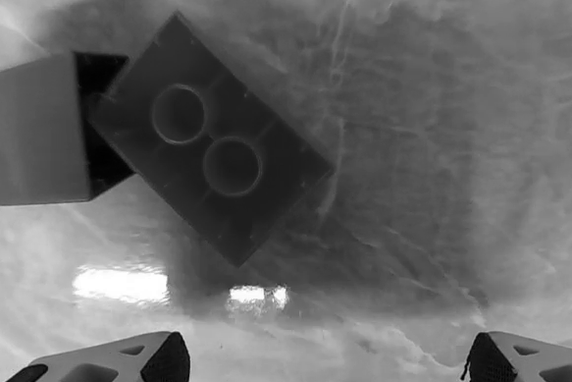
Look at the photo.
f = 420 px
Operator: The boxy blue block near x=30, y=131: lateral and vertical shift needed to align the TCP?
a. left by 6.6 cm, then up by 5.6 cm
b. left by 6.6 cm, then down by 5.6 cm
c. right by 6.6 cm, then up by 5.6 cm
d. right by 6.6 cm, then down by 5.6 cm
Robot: a.
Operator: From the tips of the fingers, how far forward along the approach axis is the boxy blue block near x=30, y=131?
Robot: 0.9 cm
